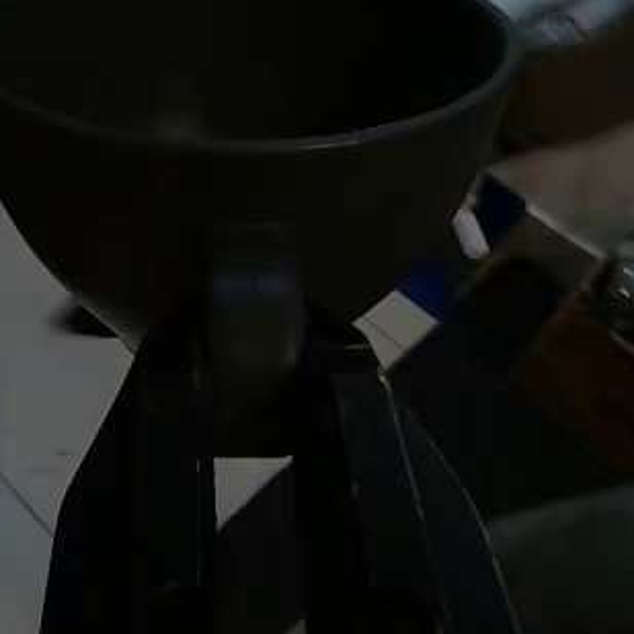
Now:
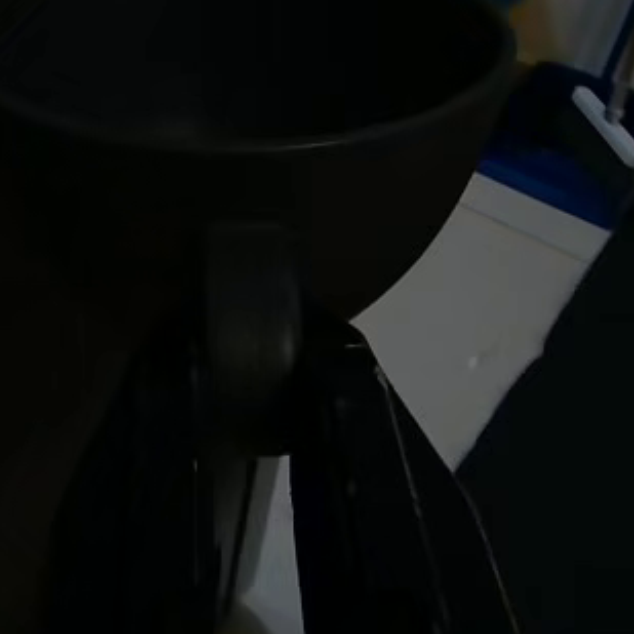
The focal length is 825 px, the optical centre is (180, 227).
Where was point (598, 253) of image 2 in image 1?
[418, 341]
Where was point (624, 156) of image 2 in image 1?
[466, 246]
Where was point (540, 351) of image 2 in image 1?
hidden
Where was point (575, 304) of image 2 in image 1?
hidden
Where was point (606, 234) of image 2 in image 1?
[432, 323]
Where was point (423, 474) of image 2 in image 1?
on the gripper
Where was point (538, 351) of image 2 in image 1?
hidden
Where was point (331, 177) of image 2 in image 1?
on the gripper
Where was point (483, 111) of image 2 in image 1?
on the gripper
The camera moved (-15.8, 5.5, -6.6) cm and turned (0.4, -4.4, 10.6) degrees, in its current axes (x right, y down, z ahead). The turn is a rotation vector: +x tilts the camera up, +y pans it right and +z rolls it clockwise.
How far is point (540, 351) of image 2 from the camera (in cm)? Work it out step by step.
Same point in image 1: hidden, so can't triangulate
Estimated depth ≈ 99.7 cm
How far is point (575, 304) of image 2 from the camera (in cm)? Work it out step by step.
Same point in image 1: hidden, so can't triangulate
Estimated depth ≈ 104.2 cm
